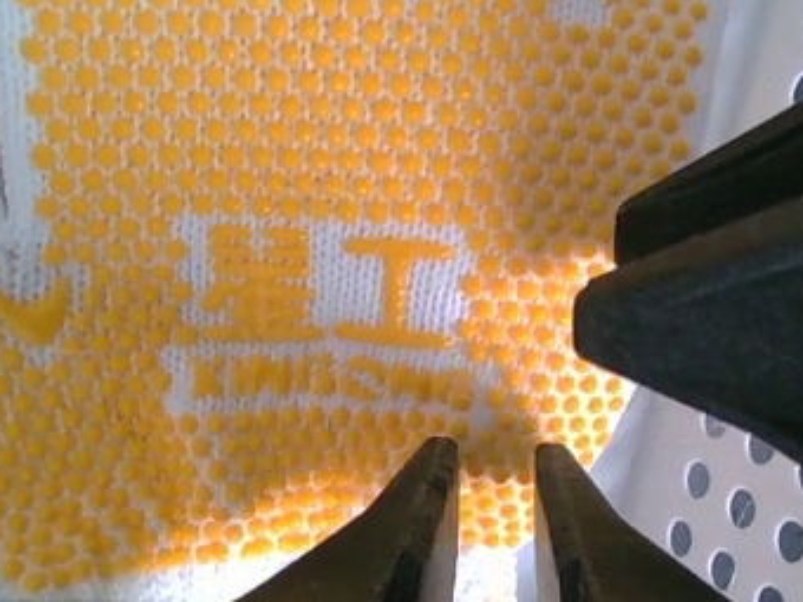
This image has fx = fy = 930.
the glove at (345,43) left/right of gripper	Left.
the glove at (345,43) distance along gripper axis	1.5 inches.
